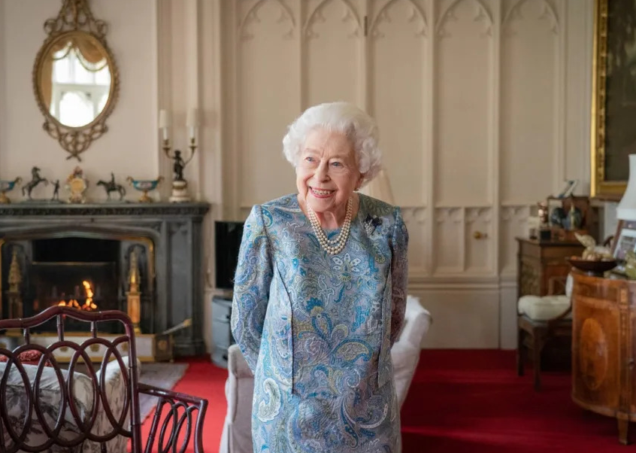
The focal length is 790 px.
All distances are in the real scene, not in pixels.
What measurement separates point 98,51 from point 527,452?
479 centimetres

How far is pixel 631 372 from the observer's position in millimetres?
4349

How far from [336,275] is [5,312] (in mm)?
5490

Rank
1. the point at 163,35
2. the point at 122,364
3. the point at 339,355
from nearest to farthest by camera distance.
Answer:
the point at 339,355 < the point at 122,364 < the point at 163,35

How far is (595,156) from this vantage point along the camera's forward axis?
5986 millimetres

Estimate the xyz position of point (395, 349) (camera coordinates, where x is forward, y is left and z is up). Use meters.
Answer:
(4.14, -0.41, -0.64)

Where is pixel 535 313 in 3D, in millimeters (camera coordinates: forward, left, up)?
(5663, -1556, -621)

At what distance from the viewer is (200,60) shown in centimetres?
677

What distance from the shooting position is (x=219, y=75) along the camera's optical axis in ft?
22.2

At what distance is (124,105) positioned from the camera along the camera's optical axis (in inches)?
269

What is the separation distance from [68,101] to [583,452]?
4985mm

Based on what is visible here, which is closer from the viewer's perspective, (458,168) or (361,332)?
(361,332)

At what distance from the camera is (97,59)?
6.80 m

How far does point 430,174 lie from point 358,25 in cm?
145

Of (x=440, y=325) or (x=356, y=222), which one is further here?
(x=440, y=325)

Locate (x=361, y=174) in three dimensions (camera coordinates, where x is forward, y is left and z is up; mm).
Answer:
(2129, -118, 139)

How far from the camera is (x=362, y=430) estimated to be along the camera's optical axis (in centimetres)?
199

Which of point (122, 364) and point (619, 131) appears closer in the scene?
point (122, 364)

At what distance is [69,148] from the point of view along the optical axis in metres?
6.83

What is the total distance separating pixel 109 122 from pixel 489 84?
3.35 metres

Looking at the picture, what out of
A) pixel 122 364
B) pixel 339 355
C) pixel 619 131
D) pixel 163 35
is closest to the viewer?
pixel 339 355

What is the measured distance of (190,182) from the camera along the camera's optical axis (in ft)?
22.4

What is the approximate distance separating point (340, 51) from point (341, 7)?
0.38 meters
